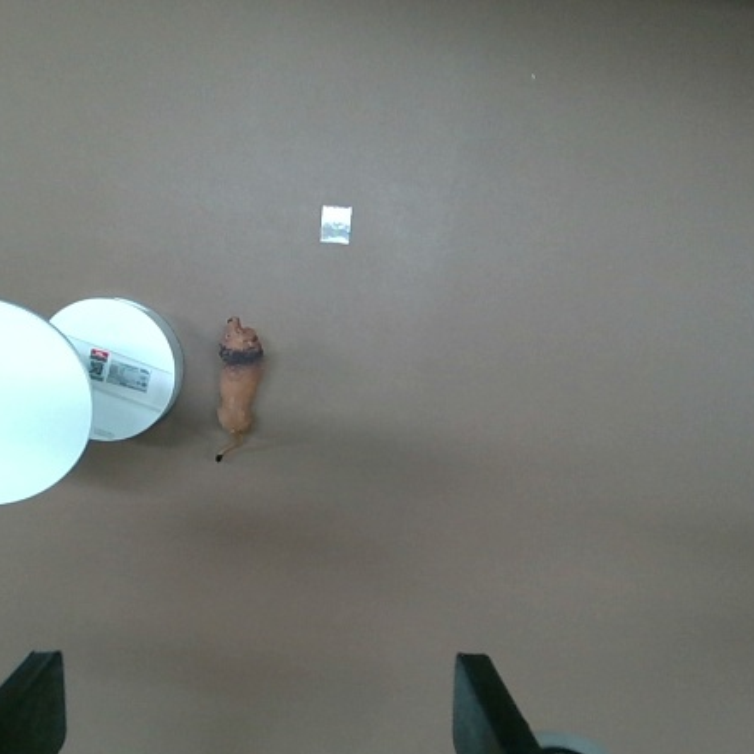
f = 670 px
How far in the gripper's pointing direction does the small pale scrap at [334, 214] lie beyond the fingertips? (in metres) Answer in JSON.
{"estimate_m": 0.401}
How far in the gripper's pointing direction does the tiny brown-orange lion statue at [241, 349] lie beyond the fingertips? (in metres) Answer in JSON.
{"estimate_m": 0.343}
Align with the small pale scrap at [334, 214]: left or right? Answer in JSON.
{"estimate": "right"}
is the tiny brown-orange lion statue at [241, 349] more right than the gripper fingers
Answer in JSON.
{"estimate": false}
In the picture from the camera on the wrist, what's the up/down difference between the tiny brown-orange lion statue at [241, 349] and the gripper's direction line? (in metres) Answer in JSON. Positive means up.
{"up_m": 0.084}
